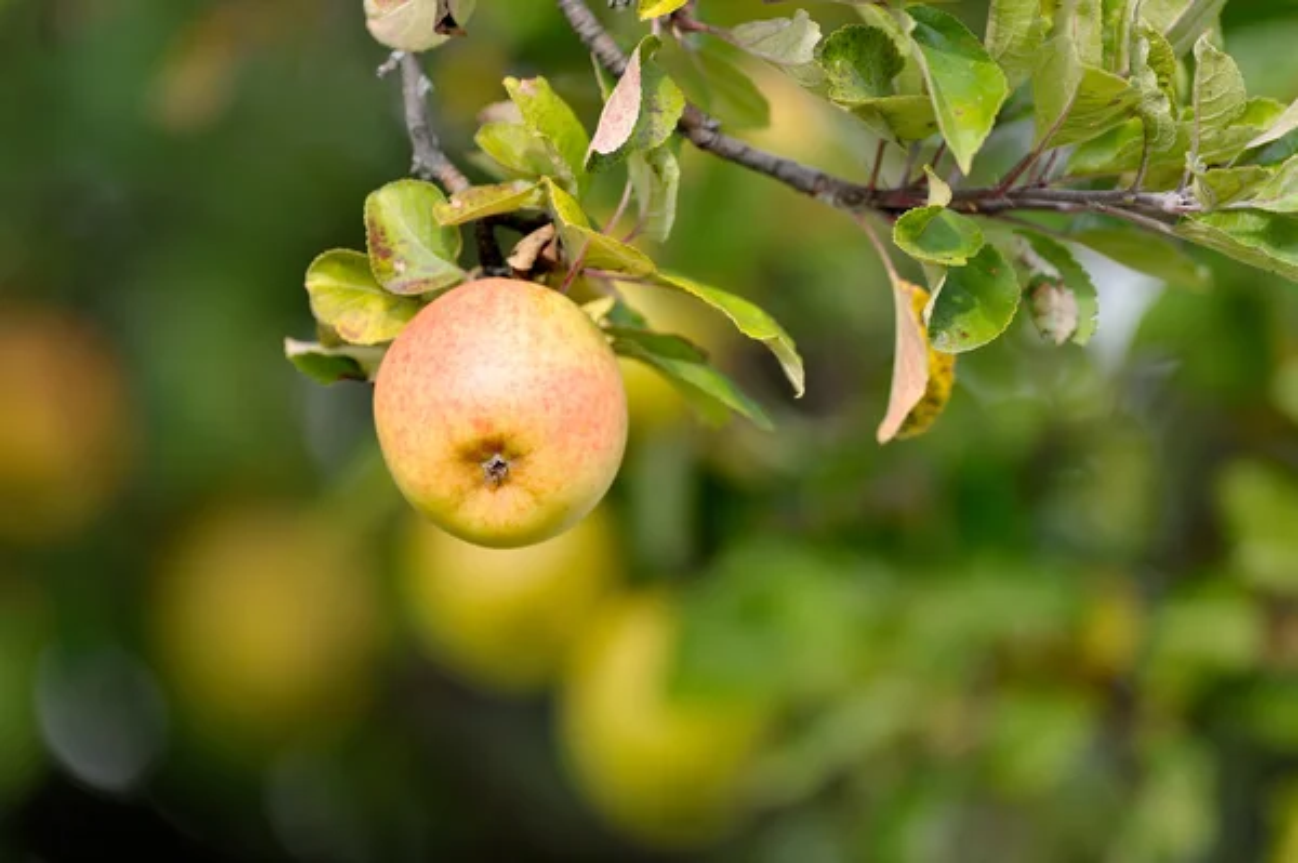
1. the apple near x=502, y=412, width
Somewhere near 7.1 centimetres.
